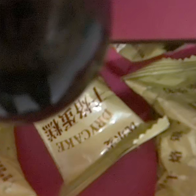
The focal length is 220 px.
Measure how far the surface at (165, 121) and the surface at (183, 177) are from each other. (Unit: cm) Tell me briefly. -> Roughly 2.1 centimetres in a straight line.
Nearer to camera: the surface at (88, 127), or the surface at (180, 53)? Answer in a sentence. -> The surface at (88, 127) is closer.
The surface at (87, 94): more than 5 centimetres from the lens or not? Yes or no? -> yes
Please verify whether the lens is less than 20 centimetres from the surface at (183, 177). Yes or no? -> yes
